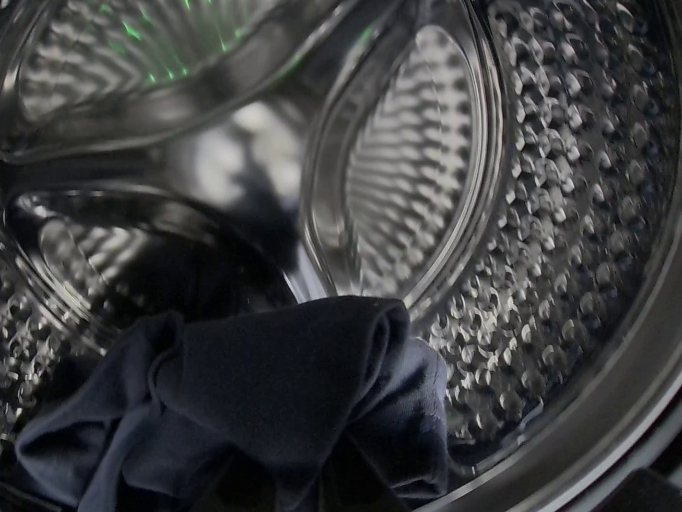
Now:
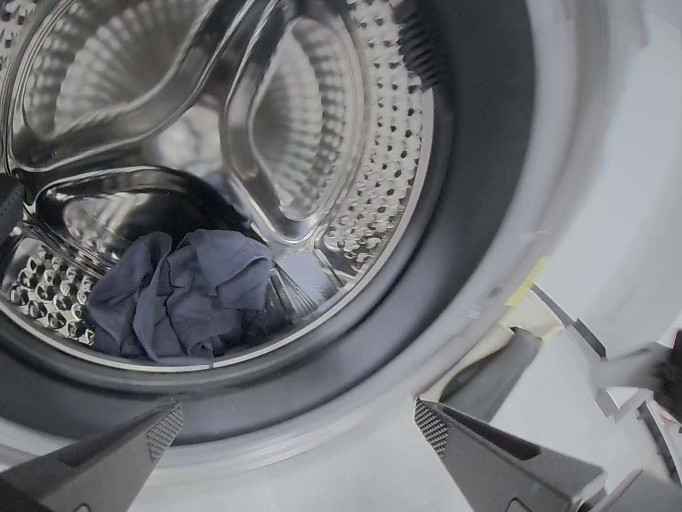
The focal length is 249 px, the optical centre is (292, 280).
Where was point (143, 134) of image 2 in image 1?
[170, 138]
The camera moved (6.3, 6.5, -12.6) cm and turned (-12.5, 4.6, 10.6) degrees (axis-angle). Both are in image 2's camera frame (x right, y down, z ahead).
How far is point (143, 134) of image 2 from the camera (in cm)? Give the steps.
Same point in image 1: (170, 138)
Lens distortion: too large to triangulate
Estimated depth ≈ 24.3 cm
